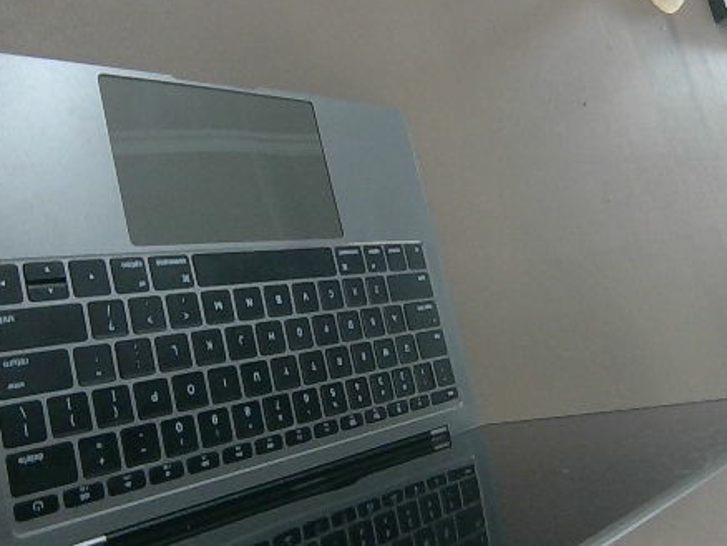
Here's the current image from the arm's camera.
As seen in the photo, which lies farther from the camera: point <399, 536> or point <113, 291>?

point <113, 291>

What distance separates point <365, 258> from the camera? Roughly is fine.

around 46 cm

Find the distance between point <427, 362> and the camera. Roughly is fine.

around 47 cm

